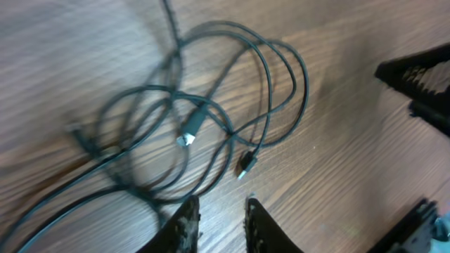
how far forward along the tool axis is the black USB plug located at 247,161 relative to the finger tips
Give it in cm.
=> 13.3cm in the pointing direction.
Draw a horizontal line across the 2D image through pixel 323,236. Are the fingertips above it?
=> Yes.
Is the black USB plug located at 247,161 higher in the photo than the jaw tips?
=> Yes.
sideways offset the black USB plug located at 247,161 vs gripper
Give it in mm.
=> Looks like 24mm right.
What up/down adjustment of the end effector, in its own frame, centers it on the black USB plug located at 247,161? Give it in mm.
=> You'd move 69mm down.
